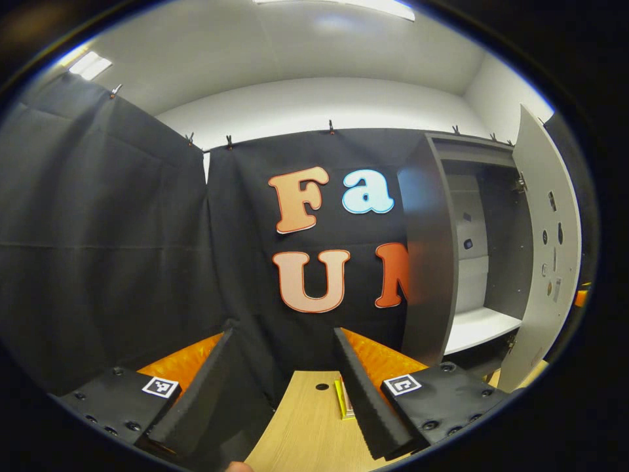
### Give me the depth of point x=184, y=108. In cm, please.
147.8cm.

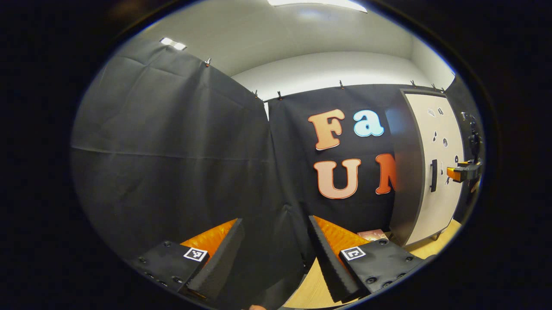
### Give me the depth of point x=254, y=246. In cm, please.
67.6cm.

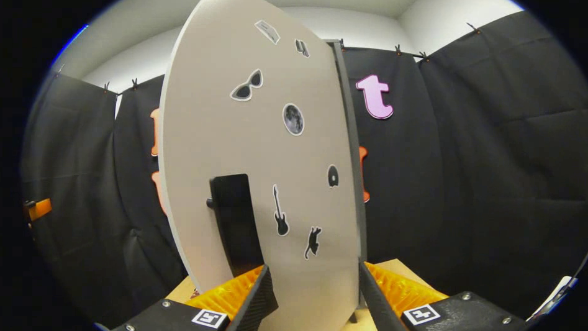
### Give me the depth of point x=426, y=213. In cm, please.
86.1cm.

